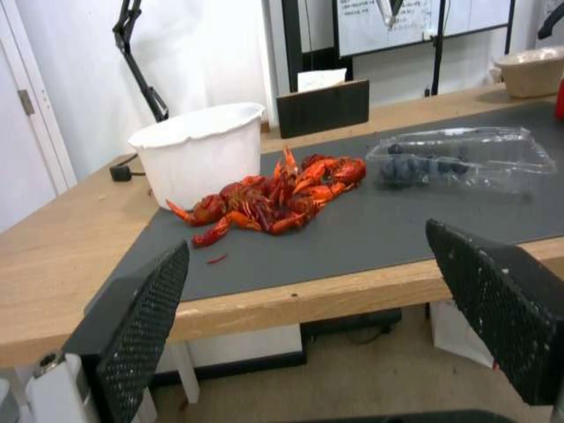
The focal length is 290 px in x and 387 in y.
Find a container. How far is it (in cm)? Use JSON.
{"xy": [192, 153], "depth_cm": 41.1}
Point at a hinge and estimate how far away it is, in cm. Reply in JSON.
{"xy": [24, 97], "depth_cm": 69.5}
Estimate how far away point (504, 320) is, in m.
0.081
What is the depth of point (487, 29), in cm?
264.7
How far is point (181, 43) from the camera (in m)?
0.811
